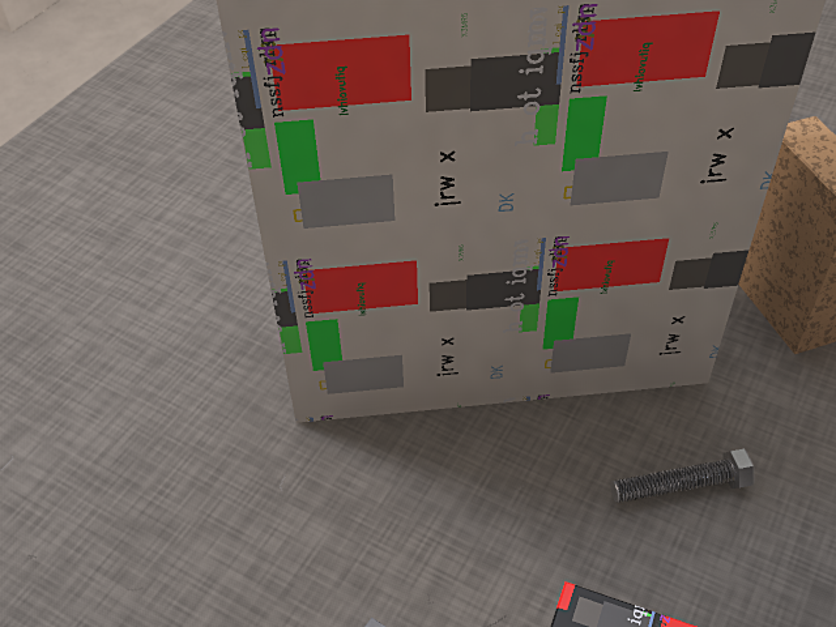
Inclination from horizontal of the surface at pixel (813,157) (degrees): 1
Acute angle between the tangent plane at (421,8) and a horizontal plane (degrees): 90
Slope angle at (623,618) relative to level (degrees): 0
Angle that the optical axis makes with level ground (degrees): 48
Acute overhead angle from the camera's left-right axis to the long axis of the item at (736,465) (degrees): 11
